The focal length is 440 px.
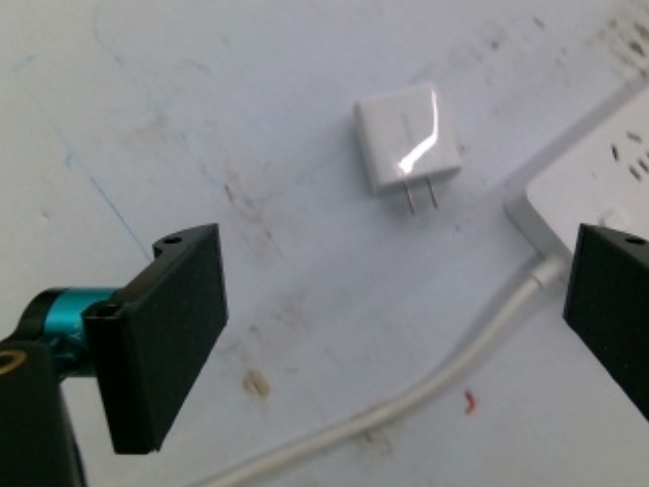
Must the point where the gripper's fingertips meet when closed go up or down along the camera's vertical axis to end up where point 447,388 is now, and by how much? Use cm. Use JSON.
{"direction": "down", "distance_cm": 6.9}

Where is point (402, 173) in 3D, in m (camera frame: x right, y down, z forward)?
(0.040, -0.036, 0.223)

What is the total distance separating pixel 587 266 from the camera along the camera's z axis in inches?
3.92

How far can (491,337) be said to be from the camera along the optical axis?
22.8 cm

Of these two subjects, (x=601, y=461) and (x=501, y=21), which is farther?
(x=501, y=21)

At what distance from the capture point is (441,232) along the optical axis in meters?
0.242

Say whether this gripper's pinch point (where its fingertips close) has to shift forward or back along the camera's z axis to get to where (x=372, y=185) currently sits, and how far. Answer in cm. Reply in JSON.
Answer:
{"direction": "forward", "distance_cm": 12.0}

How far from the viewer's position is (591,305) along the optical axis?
9.7 cm

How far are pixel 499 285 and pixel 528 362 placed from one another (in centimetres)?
4.3

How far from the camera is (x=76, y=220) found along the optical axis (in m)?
0.257

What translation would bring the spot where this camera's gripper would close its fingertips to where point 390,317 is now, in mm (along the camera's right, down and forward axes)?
(18, 33, 124)

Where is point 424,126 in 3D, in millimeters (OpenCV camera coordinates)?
(52, -60, 224)

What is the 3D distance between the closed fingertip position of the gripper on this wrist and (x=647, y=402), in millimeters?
59

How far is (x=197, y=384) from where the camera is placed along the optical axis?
23.7 centimetres

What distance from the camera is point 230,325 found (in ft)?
0.792

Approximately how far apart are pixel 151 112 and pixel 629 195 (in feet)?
0.871

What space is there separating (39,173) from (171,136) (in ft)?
0.254

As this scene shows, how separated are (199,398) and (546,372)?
18.4 centimetres

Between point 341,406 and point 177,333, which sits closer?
point 177,333

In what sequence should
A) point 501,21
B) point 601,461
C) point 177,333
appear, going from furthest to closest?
point 501,21 > point 601,461 > point 177,333

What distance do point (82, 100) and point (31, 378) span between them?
25.1 cm

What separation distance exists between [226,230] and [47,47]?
0.522 feet

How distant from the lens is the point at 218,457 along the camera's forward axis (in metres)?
0.231

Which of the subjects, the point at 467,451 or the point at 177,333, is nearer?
the point at 177,333

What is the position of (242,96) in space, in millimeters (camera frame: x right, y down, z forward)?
(-48, -86, 263)

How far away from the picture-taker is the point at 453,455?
22.3 cm

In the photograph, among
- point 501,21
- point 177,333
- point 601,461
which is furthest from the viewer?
point 501,21
